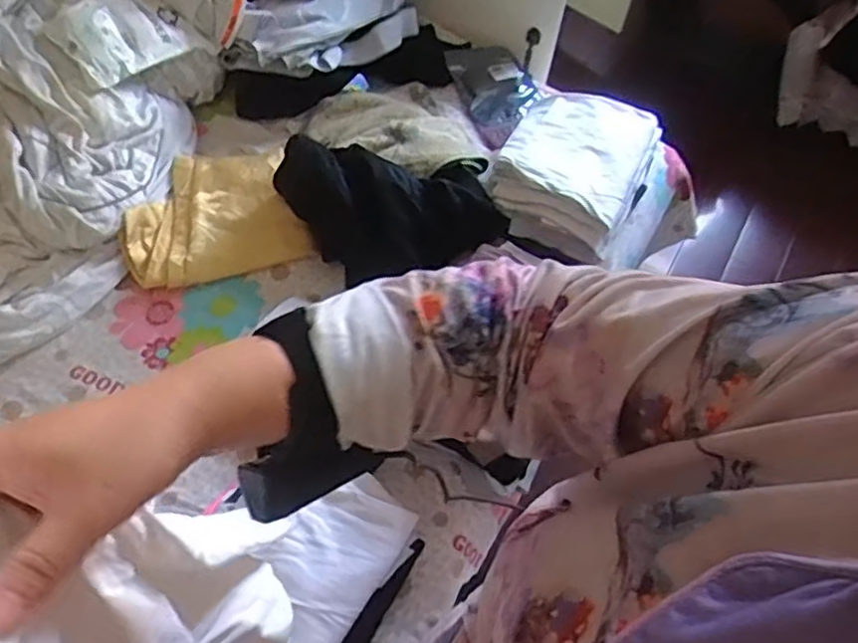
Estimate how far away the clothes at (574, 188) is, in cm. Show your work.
Edge pixels: (599, 95), (539, 242)
Actual span ≈ 26.3 cm
Span in the image = √((599 - 539)² + (242 - 95)²) = 159 px
Focal length ≈ 690 px
Distance from the camera = focal length · actual span / span in the image = 690 · 26.3 / 159 = 114.1 cm
